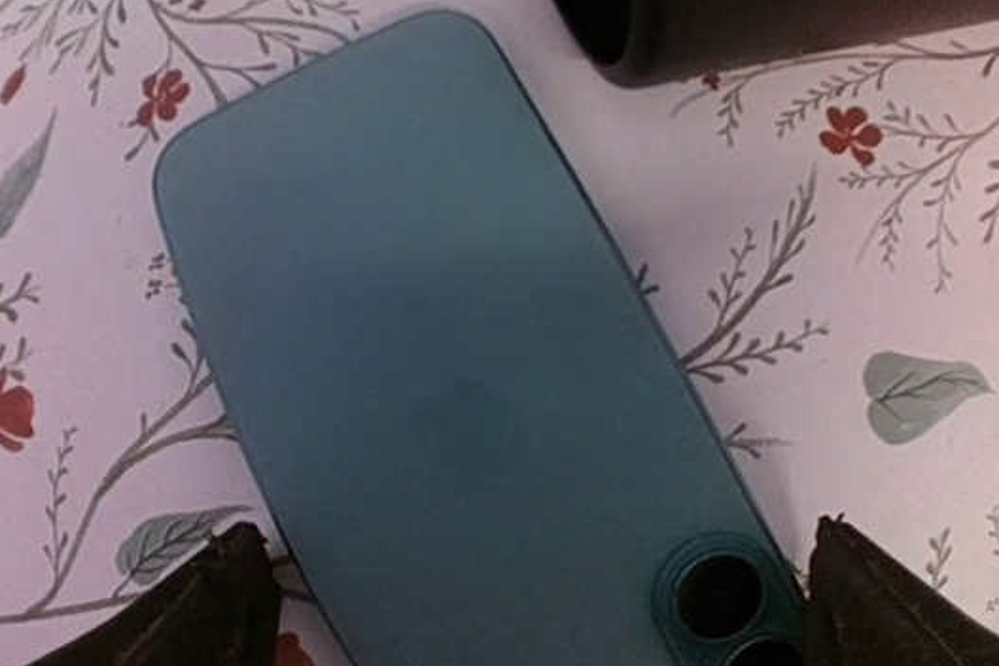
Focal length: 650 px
Find the distance between the teal phone at pixel 504,490 and the camera. Give it in inches.
Answer: 4
